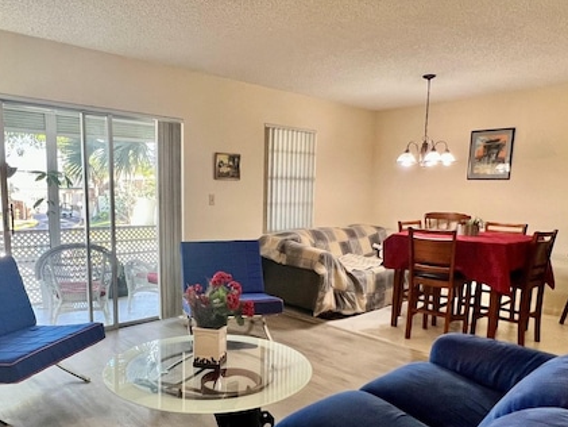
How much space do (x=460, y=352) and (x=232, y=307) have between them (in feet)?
3.36

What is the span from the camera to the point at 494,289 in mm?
3507

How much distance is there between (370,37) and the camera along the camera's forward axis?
3.39 m

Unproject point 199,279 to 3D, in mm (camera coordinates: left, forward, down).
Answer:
(728, 3607, 560)

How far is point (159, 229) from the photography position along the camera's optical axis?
4.11 metres

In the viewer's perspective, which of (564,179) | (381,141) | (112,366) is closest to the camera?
(112,366)

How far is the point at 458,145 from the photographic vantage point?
567 centimetres

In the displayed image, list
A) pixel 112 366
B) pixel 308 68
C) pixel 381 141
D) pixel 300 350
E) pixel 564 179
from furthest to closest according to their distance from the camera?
pixel 381 141, pixel 564 179, pixel 308 68, pixel 300 350, pixel 112 366

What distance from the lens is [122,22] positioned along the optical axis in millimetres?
2975

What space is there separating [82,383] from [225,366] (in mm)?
1237

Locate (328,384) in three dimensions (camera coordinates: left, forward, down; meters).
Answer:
(-0.28, 2.77, 1.11)

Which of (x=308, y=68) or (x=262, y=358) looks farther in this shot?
(x=308, y=68)

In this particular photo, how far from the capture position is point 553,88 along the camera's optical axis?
4.99 meters

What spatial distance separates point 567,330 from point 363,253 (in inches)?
87.1

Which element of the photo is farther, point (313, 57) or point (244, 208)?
point (244, 208)

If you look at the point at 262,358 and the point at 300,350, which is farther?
the point at 300,350

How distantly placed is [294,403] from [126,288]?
7.08 feet

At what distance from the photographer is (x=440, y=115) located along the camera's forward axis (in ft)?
19.1

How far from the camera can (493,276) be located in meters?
3.47

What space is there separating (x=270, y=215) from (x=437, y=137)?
95.6 inches

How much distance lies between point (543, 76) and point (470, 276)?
90.3 inches

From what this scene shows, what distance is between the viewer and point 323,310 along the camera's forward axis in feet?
13.7

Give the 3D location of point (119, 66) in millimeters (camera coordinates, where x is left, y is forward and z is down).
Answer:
(1409, 3717, -1233)
